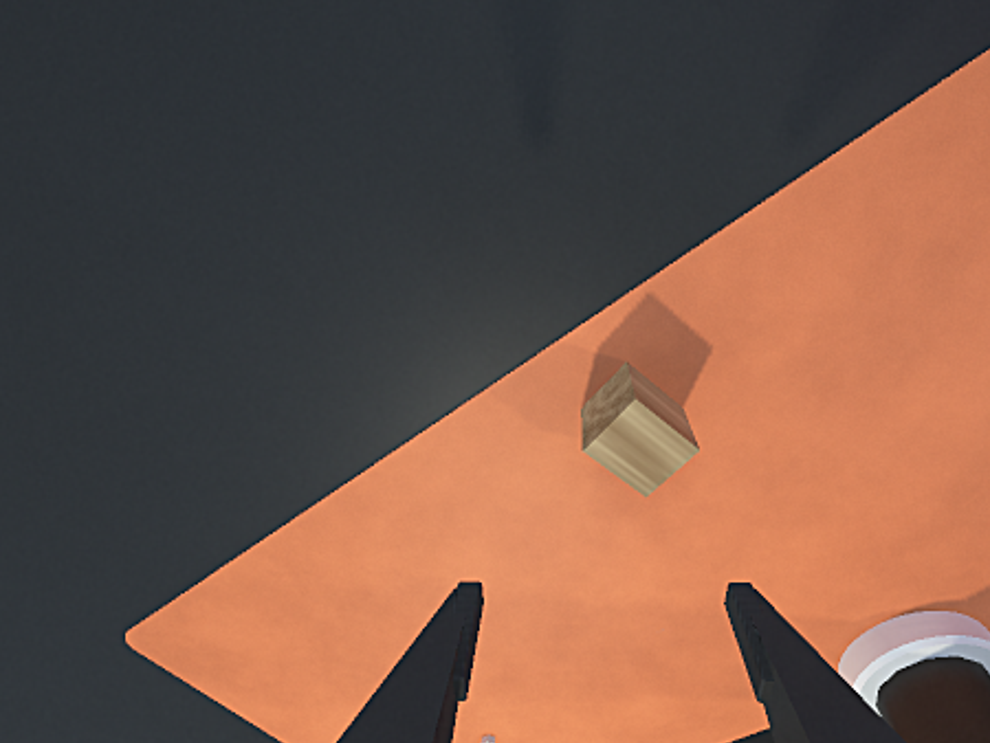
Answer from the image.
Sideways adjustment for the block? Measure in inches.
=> Right 0.7 in
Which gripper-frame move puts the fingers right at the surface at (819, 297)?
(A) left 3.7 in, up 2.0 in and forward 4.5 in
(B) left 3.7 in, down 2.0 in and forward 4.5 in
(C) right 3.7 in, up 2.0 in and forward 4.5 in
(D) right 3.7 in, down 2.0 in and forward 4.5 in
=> (C)
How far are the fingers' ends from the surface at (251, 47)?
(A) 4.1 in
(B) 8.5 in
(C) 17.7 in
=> (B)
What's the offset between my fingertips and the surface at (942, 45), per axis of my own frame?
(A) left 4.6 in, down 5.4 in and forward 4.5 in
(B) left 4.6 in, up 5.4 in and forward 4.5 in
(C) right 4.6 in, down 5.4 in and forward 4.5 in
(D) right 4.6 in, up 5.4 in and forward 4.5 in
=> (D)
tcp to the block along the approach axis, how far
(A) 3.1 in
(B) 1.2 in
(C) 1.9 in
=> (A)
